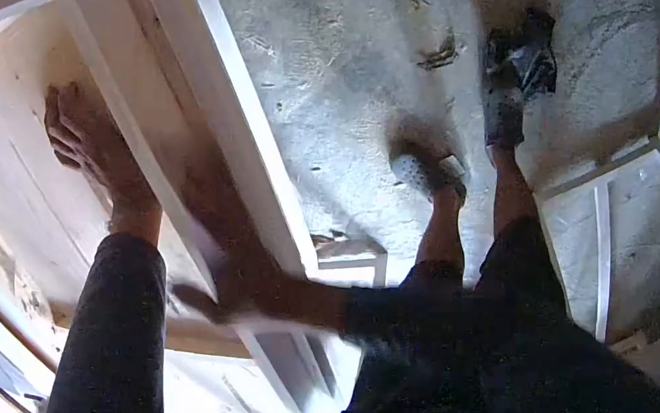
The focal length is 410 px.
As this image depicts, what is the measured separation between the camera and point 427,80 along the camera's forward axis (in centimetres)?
110.6

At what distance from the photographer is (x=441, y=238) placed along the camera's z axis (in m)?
1.069

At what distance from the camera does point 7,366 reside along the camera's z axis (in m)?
1.075

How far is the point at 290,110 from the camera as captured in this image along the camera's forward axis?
47.97 inches

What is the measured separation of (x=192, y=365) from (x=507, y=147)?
3.186ft

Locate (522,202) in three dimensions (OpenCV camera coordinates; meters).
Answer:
(0.481, 0.006, 0.932)

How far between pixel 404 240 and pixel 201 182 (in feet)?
3.827

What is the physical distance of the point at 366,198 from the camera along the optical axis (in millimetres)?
1378

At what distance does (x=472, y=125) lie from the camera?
1165 mm

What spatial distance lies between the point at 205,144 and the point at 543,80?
1.031 meters

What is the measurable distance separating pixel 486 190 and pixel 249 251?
1.052 meters

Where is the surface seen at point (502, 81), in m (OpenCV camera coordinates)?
(0.498, -0.316, 1.038)

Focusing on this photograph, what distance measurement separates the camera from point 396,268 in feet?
4.714

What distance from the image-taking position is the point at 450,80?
1099 millimetres

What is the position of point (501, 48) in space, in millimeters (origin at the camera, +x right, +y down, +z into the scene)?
(491, -394, 990)

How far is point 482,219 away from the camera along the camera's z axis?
1335 mm
